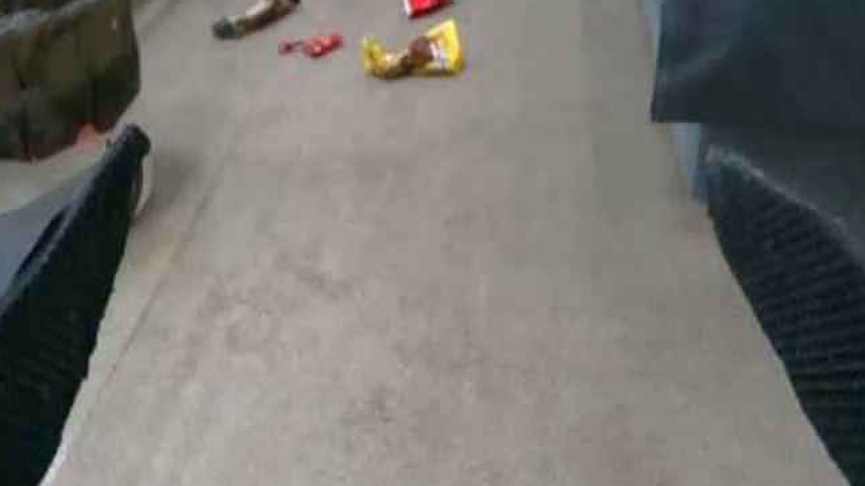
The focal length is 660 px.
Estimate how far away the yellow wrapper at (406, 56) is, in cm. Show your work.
Real size: about 18.0 cm
Edges: (362, 65), (461, 45)
Apparent size = sqrt((461 - 362)^2 + (65 - 45)^2) = 101 px
Depth = focal length * real size / apparent size = 660 * 18.0 / 101 = 117.6 cm
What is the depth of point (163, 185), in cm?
101.0
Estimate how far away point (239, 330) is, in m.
0.770
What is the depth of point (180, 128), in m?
1.132
